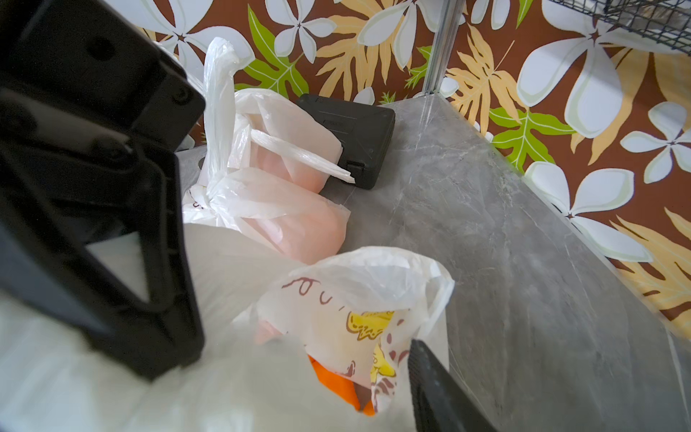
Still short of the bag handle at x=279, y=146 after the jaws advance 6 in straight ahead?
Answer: yes
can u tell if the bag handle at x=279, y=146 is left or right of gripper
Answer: left
